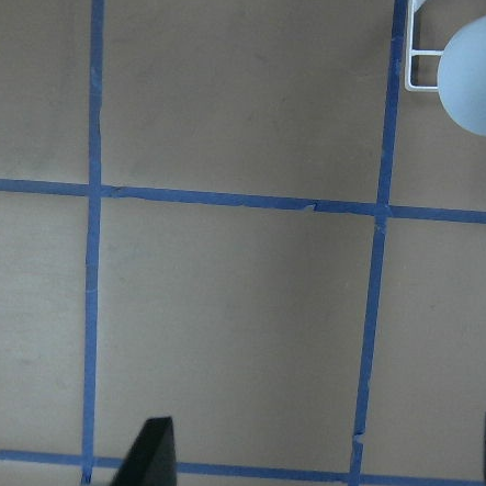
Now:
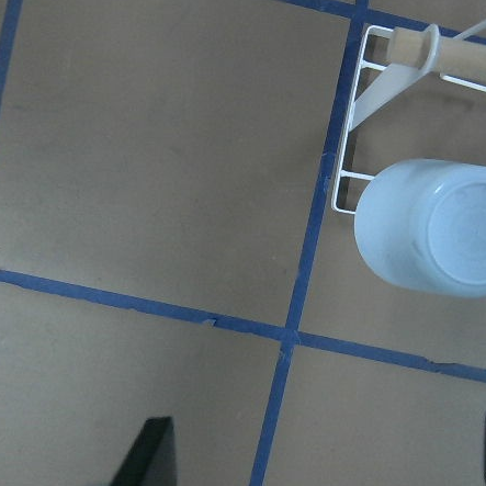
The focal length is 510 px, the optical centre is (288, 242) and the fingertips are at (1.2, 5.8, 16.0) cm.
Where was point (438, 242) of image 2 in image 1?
out of view
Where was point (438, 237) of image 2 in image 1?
out of view
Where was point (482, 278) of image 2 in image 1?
out of view
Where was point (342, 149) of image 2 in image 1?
[410, 30]
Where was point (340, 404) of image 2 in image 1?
[434, 265]
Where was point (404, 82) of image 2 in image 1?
out of view
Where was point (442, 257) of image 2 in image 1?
out of view
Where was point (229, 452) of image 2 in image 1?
[342, 319]
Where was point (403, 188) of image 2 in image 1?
[484, 32]
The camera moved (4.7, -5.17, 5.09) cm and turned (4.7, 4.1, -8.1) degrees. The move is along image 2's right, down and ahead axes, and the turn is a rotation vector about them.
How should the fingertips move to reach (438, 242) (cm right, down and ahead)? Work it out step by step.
Match in image 1: out of view, so can't triangulate
Depth by eye ≈ 21.7 cm
Right of the camera = (x - centre x) * depth / focal length = (438 - 288) * 21.7 / 510 = 6.4 cm
Down from the camera = (y - centre y) * depth / focal length = (242 - 242) * 21.7 / 510 = 0.0 cm
From the fingertips = (right, down, depth) - fingertips = (6.4, 0.0, 21.7) - (1.2, 5.8, 16.0) = (5.2, -5.8, 5.7) cm
Between the fingers? no
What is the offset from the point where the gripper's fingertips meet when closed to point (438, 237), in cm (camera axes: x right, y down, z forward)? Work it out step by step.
Match in image 1: out of view, so can't triangulate
Depth by eye ≈ 21.7 cm
Right of the camera = (x - centre x) * depth / focal length = (438 - 288) * 21.7 / 510 = 6.4 cm
Down from the camera = (y - centre y) * depth / focal length = (237 - 242) * 21.7 / 510 = -0.2 cm
From the fingertips = (right, down, depth) - fingertips = (6.4, -0.2, 21.7) - (1.2, 5.8, 16.0) = (5.2, -6.0, 5.7) cm
Between the fingers? no
